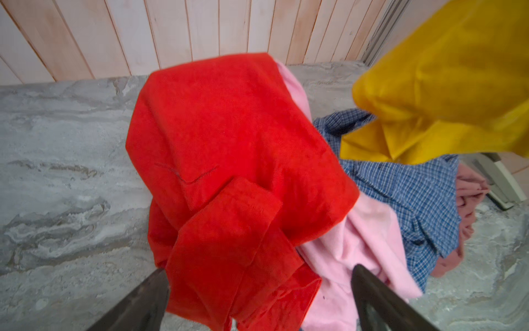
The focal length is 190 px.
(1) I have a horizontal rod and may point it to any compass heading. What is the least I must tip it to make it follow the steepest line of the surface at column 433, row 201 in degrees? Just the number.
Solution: 26
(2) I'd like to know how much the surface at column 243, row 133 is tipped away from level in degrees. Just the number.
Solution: 29
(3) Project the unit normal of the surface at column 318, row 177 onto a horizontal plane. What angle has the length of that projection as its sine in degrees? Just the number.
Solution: 15
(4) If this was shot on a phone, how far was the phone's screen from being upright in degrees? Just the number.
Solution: 52
